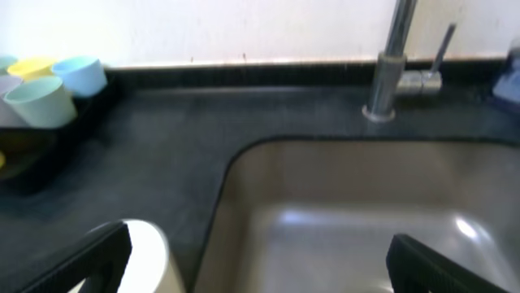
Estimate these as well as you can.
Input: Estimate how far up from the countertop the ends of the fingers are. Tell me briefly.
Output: The tips are 16.9 cm up.
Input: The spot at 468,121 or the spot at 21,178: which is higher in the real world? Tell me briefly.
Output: It's the spot at 21,178.
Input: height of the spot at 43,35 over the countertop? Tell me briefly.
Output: Its height is 11.4 cm.
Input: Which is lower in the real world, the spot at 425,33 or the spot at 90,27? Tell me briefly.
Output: The spot at 425,33 is lower.
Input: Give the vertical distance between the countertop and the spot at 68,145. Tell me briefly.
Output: It's 2.0 cm up.
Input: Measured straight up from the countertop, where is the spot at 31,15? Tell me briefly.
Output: Its height is 14.9 cm.
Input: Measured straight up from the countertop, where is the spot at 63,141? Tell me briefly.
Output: Its height is 3.1 cm.
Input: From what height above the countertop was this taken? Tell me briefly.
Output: The camera is at 26.0 cm.
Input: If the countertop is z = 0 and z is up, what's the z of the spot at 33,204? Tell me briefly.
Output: Its height is 0.0 cm.
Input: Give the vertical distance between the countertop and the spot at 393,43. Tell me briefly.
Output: It's 11.2 cm up.
